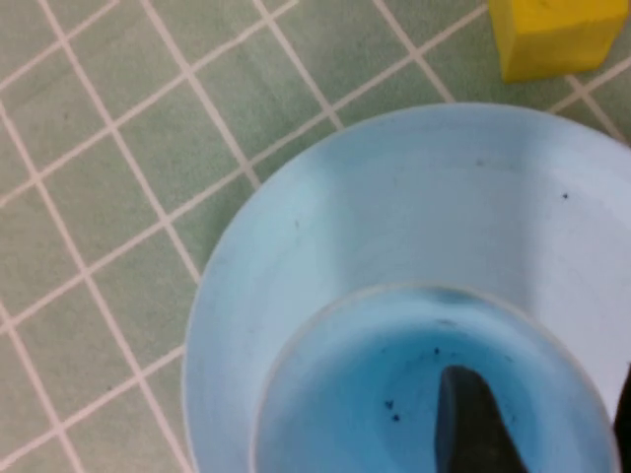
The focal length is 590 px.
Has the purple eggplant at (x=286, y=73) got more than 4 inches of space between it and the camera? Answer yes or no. no purple eggplant in view
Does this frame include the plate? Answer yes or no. yes
